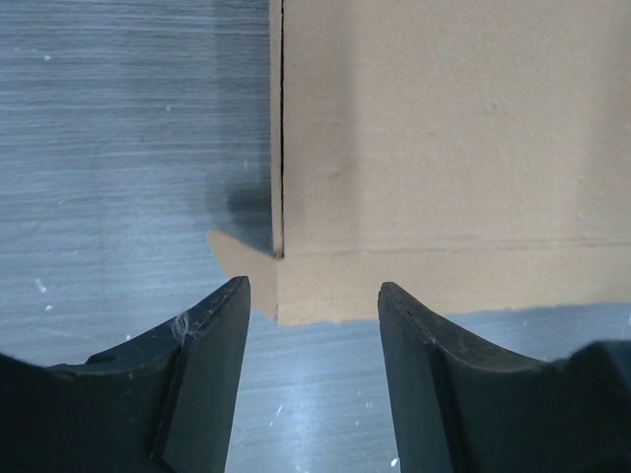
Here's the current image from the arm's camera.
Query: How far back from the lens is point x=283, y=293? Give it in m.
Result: 0.217 m, roughly.
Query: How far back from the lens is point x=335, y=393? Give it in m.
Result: 0.331 m, roughly.
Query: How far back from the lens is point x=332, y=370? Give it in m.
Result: 0.320 m, roughly.
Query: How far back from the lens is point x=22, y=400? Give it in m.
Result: 0.040 m, roughly.
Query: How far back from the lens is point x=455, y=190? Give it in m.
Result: 0.207 m, roughly.
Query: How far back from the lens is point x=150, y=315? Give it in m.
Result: 0.278 m, roughly.
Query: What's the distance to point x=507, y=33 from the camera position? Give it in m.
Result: About 0.182 m from the camera.
